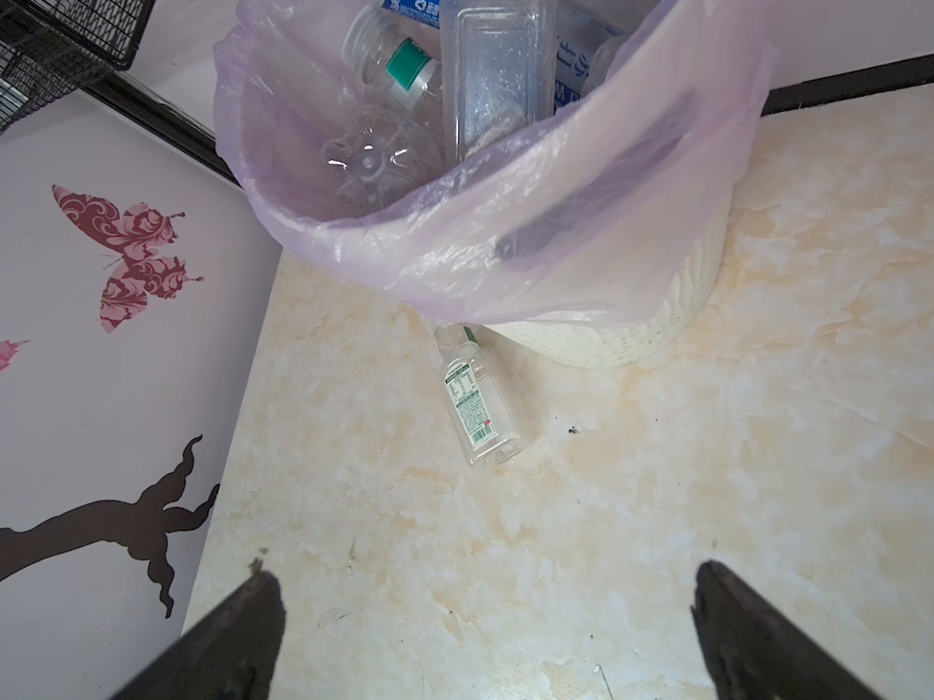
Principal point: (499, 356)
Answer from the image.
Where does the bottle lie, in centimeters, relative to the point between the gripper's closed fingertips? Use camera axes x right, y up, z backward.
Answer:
(-0.5, -0.2, -29.4)
